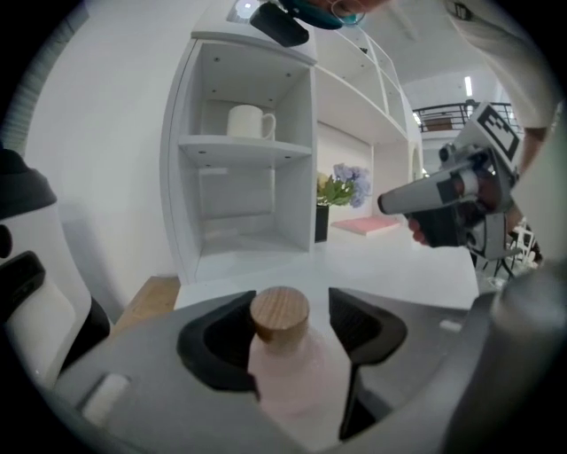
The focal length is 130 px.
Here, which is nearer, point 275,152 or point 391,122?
point 275,152

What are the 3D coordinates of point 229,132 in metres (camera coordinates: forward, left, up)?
(0.226, 0.117, 0.194)

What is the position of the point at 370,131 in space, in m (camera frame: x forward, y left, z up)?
(0.543, -0.436, 0.503)

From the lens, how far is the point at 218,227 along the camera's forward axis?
39.9cm

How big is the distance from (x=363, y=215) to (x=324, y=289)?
29.03 inches

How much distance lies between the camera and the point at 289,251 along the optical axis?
0.329 meters

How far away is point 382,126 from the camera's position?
469mm

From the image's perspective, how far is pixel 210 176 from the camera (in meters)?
0.360

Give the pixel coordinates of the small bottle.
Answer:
(283,372)

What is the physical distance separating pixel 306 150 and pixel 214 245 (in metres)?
0.333

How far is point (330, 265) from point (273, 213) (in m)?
0.278

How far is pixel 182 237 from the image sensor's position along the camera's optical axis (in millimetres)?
187

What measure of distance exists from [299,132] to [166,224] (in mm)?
342

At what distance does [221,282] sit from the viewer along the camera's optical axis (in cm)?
21.5

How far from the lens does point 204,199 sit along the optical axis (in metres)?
0.367

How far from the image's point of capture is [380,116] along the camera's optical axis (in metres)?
0.399

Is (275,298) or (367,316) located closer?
(367,316)

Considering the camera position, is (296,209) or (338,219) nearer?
(296,209)
